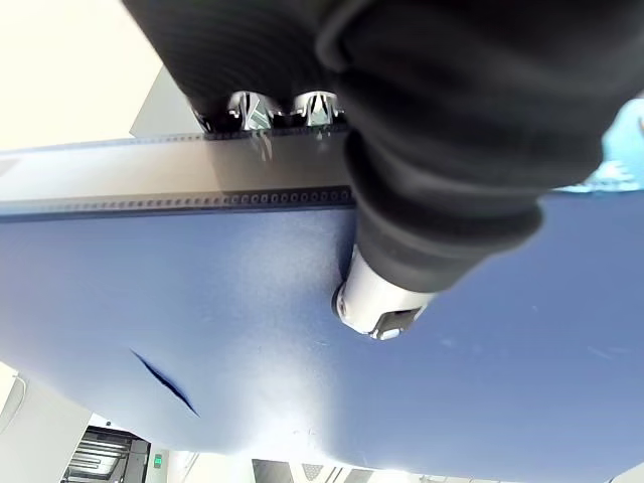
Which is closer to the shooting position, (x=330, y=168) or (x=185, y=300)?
(x=330, y=168)

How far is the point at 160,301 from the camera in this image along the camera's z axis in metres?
0.104

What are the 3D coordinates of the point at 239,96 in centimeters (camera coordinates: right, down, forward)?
(-2.5, -4.3, 8.6)

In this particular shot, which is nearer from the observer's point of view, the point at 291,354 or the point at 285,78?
the point at 285,78

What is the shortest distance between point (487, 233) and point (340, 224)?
3.3 cm

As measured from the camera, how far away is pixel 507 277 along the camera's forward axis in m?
0.089

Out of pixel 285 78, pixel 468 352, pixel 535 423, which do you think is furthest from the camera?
pixel 535 423

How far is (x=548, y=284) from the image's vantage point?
0.298 ft

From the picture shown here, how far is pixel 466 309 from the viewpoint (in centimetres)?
9.9

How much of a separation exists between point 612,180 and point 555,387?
10.8 cm

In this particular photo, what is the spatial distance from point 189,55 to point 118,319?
0.096 meters

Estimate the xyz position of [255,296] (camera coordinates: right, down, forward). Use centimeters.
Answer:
(-2.4, 1.5, 9.9)

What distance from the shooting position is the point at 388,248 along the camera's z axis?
64mm

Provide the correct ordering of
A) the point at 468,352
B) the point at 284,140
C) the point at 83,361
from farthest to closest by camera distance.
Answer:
the point at 83,361 > the point at 468,352 > the point at 284,140

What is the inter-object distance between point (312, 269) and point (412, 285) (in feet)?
0.098

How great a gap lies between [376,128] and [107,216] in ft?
0.240

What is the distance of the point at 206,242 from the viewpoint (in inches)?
3.27

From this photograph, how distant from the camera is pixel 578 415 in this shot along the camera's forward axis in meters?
0.151

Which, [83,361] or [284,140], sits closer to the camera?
[284,140]

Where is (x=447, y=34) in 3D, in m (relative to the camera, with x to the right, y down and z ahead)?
(0.014, -0.027, 0.038)

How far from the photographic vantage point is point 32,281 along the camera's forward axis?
10.1cm

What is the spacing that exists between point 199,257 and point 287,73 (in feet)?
0.174

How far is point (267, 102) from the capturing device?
0.082 m
